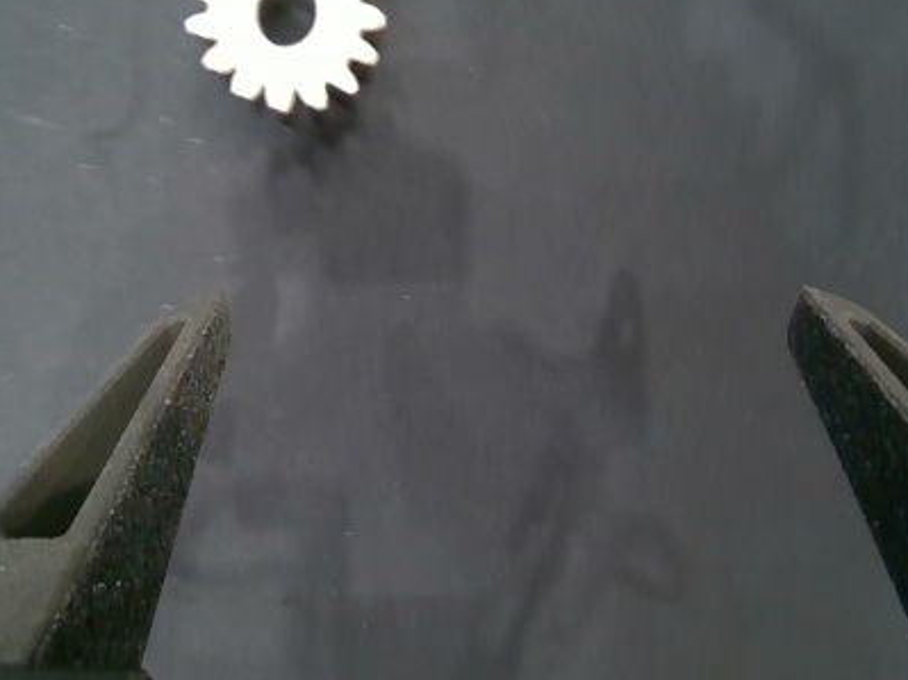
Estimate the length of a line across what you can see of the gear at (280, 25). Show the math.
Physical span ≈ 4.4 cm
Endpoints: (187, 25), (385, 25)
Span in the image = 385 − 187 = 198 px
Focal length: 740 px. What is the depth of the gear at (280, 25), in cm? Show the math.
Depth = focal length × physical span ÷ span in the image = 740 × 4.4 ÷ 198 = 16.4 cm
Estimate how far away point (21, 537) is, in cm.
7.9
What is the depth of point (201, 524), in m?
0.213
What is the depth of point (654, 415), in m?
0.220
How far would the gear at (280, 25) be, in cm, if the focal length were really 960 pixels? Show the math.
Depth = focal length × physical span ÷ span in the image = 960 × 4.4 ÷ 198 = 21.3 cm
